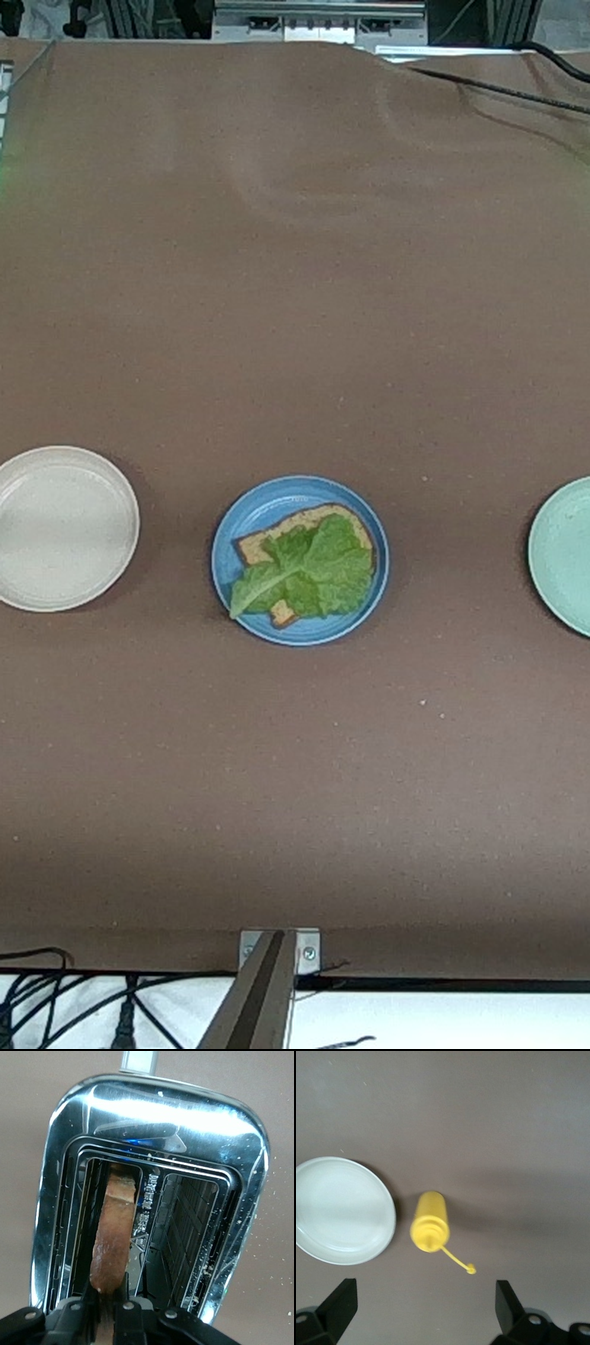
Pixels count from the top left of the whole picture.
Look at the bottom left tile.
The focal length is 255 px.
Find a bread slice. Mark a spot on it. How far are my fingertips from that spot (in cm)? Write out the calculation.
Where the fingertips would meet: pixel (108, 1286), depth ≈ 16.4 cm
Bread slice: pixel (113, 1234), depth ≈ 13.9 cm
Forward = object depth - fingertip depth = 13.9 - 16.4 = -2.5 cm
Right of the fingertips ≈ 0.5 cm
Down from the fingertips ≈ -3.9 cm
Distance = sqrt(forward^2 + right^2 + down^2) = sqrt((-2.5)^2 + 0.5^2 + (-3.9)^2) = 4.7 cm
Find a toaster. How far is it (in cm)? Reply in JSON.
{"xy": [240, 1161], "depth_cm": 16.0}
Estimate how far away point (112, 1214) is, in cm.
14.4
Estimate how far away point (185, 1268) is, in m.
0.199
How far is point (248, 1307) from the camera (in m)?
0.409
